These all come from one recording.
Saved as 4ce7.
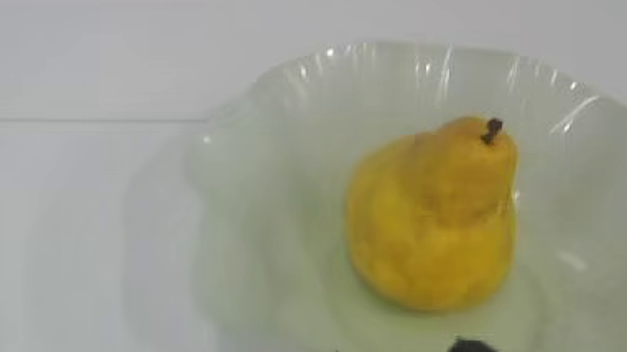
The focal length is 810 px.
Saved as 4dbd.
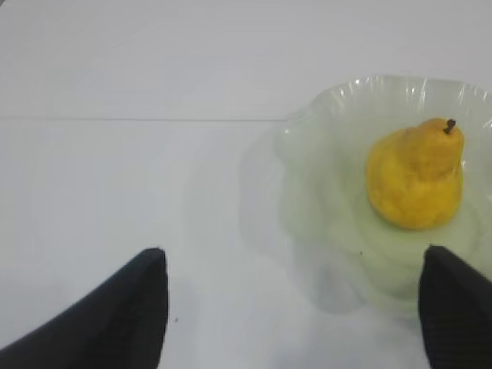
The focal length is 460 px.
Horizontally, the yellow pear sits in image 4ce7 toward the right.
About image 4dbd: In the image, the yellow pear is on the right.
